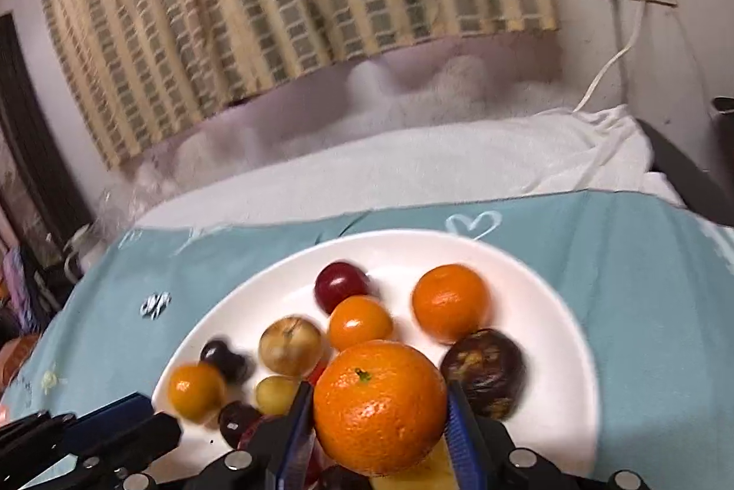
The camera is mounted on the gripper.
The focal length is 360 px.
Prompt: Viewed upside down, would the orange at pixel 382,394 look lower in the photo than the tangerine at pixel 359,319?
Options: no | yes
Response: no

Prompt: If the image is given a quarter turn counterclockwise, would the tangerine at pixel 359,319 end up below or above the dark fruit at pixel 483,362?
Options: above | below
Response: below

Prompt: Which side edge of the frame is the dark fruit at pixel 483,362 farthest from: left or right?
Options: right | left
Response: left

